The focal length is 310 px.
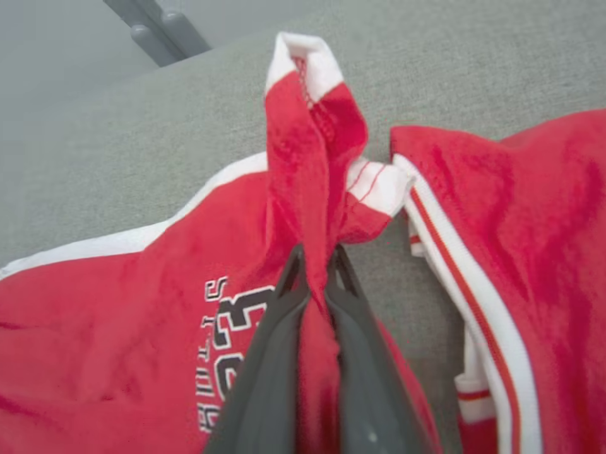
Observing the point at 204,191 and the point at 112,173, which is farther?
the point at 112,173

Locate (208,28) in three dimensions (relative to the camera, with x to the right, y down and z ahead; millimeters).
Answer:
(-161, -340, 526)

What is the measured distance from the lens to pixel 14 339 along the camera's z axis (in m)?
0.191

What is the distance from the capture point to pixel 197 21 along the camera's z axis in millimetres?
514

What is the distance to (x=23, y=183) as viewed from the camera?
10.11 inches

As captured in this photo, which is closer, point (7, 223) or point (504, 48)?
point (504, 48)

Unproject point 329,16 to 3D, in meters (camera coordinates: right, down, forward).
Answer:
(0.019, -0.150, 0.219)

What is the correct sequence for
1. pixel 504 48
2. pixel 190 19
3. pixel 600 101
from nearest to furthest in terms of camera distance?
1. pixel 600 101
2. pixel 504 48
3. pixel 190 19

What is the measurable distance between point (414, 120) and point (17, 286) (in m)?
0.282

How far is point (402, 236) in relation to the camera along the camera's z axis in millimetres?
155

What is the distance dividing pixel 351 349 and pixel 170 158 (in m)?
0.194

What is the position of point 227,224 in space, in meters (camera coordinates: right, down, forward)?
(-0.040, -0.001, 0.165)

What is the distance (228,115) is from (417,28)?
134 millimetres

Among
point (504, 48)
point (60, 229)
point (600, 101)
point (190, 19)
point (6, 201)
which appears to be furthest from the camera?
point (190, 19)

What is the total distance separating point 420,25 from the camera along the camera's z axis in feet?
0.632

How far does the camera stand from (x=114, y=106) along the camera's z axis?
0.840 ft

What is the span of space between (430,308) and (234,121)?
0.164 meters

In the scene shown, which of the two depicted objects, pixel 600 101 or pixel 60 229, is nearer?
pixel 600 101

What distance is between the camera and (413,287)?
0.148 m

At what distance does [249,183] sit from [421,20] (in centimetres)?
15.3

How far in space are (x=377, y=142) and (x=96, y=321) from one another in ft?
0.632

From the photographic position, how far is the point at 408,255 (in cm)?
15.2

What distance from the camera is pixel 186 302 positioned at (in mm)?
160
